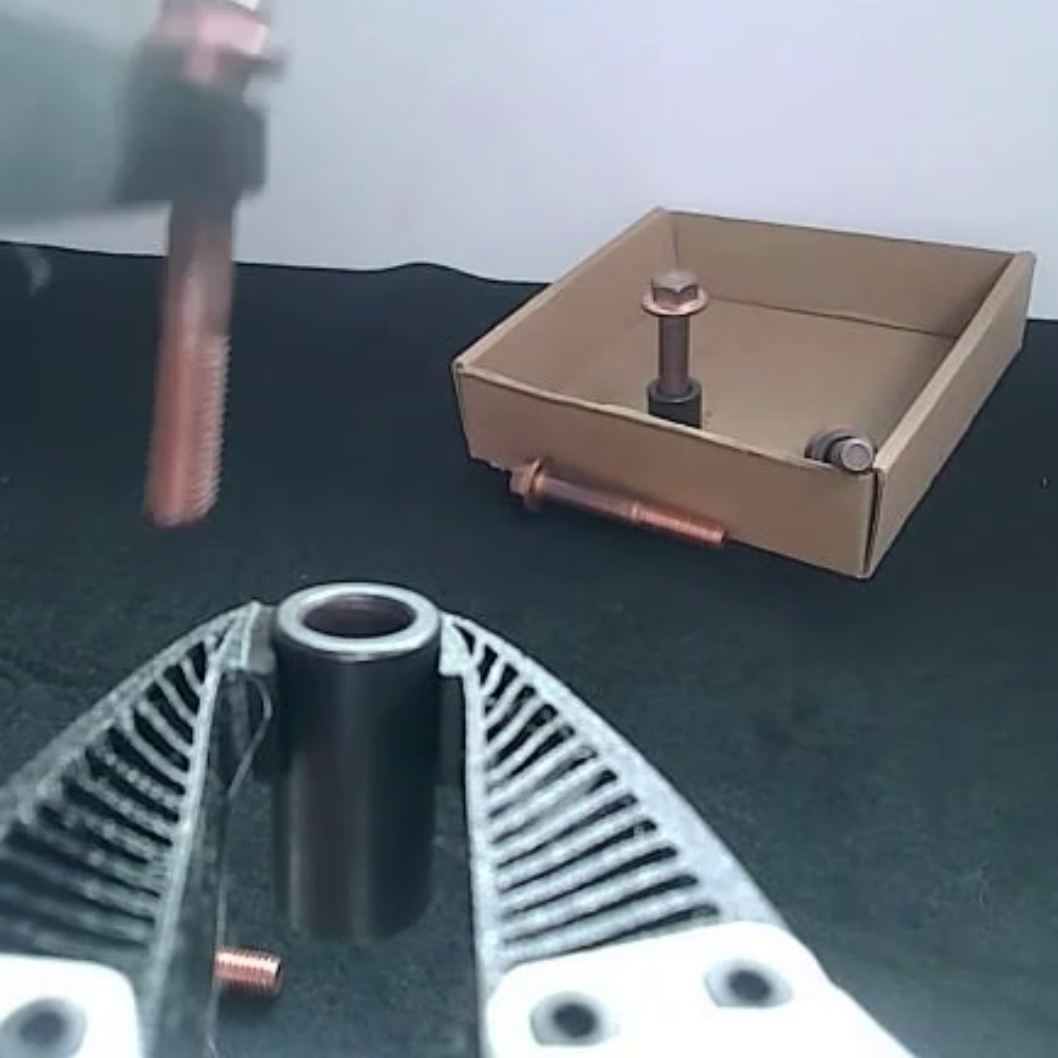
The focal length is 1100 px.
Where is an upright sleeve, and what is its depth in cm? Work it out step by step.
Position in the image: (357, 793)
Opposite edges: (356, 583), (360, 939)
Size in the image = √((360 - 356)² + (939 - 583)²) = 356 px
Actual size ≈ 4.3 cm
Distance from the camera = focal length × actual size / size in the image = 1100 × 4.3 / 356 = 13.3 cm
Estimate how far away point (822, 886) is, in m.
0.26
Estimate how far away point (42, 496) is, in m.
0.47
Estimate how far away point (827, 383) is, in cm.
45.7
